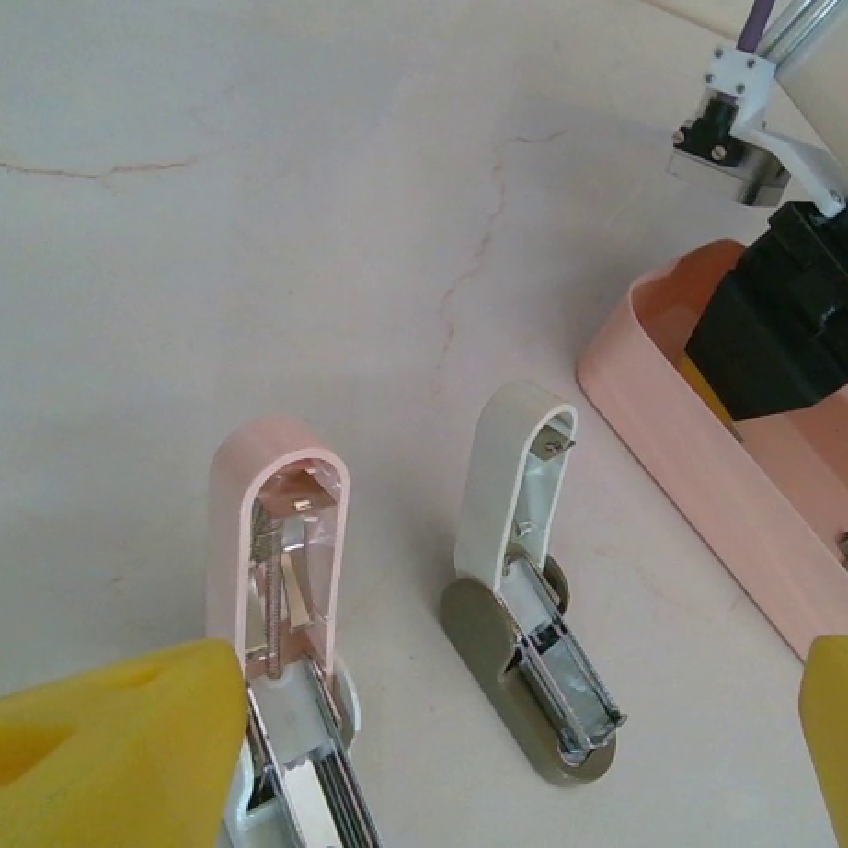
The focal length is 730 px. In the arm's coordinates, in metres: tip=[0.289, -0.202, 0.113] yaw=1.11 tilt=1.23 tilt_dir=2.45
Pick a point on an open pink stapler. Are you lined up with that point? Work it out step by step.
Open pink stapler: pixel (280, 554)
Going straight down, the gripper lands at: (309, 800)
Error right in the picture ≈ -0.023 m
Error up in the picture ≈ 0.035 m
Picture right, in the arm's axes = (cos(yaw), sin(yaw)) = (cos(1.11), sin(1.11)) = (0.445, 0.896)
Picture up, in the arm's axes = (-sin(yaw), cos(yaw)) = (-0.896, 0.445)
Move = error right × picture right + error up × picture up = -0.023 × (0.445, 0.896) + 0.035 × (-0.896, 0.445) = (-0.042, -0.005) m
New position = tip + move = (0.289, -0.202) + (-0.042, -0.005) = (0.247, -0.207) m
Distance to move = √((-0.042)² + (-0.005)²) = 0.042 m
Lined up (within 0.02 m)? 0.042 ≥ 0.02, so no
